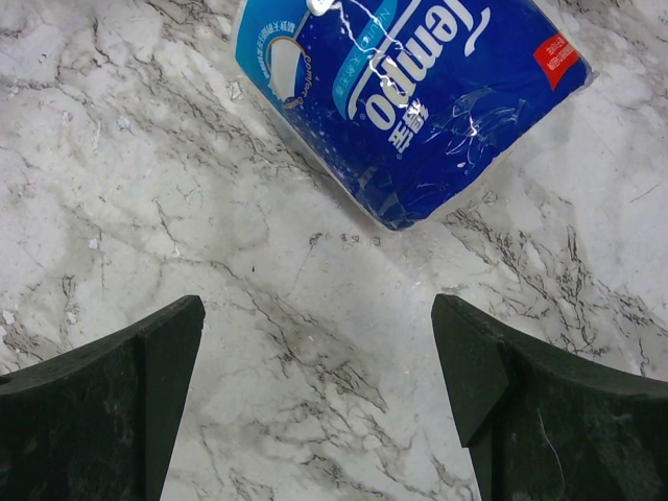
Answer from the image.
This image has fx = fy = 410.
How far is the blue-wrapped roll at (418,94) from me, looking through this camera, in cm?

14.2 cm

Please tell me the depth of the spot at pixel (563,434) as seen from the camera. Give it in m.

0.067 m

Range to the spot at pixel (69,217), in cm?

24.2 cm

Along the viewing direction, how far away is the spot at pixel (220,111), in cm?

24.1 cm

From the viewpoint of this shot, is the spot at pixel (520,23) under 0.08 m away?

No

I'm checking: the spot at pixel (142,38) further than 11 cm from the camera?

Yes

